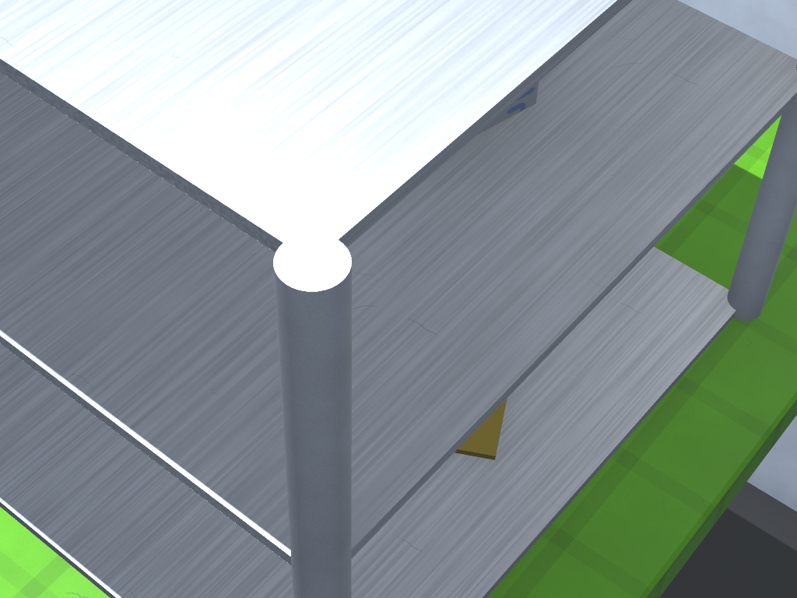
Operator: Where along the depth axis is the surface at (x=748, y=244), counting from the camera?
Robot: About 67.8 centimeters.
Operator: Depth estimate for the surface at (x=189, y=21), please.
Robot: About 39.0 centimeters.
Operator: how far the surface at (x=389, y=244) from the surface at (x=746, y=555)
Robot: About 101.5 centimeters.
Operator: Tell me how far into the scene the surface at (x=389, y=244) sits, measured from the camera.
Robot: About 53.6 centimeters.
